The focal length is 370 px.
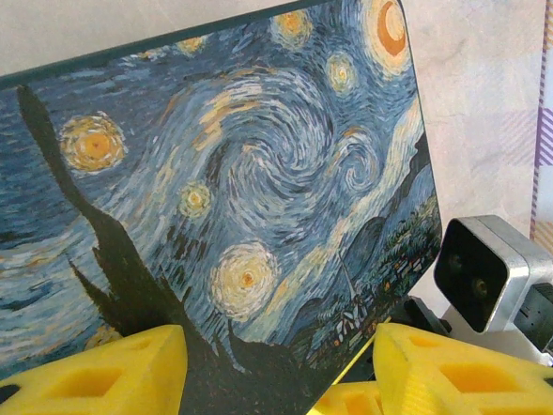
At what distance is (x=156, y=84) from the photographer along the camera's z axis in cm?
8.4

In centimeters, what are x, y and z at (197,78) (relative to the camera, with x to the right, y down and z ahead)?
(-2.0, -3.2, 9.1)

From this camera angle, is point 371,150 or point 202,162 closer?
point 202,162

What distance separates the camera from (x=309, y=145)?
119 millimetres

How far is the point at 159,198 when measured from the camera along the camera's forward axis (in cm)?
8.7

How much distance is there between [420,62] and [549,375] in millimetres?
287

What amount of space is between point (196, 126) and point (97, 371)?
0.058m

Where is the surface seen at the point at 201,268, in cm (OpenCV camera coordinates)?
(-2.0, 1.6, 9.7)

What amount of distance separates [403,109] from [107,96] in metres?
0.117

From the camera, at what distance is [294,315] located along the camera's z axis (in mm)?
121

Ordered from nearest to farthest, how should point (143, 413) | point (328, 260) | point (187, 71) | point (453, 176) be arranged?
1. point (143, 413)
2. point (187, 71)
3. point (328, 260)
4. point (453, 176)

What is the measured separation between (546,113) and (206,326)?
66.5 cm

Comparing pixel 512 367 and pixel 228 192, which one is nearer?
pixel 512 367

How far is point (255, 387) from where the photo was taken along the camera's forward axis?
0.370ft

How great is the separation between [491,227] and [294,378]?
0.111m

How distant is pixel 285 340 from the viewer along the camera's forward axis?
11.9 centimetres

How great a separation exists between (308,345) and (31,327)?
3.31 inches

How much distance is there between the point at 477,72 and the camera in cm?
37.3

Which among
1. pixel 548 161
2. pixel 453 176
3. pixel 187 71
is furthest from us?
pixel 548 161

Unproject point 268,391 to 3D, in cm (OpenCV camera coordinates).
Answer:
(-0.3, 5.8, 11.6)

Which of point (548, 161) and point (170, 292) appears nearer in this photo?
point (170, 292)

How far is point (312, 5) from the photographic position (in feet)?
0.374

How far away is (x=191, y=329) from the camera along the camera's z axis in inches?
3.80
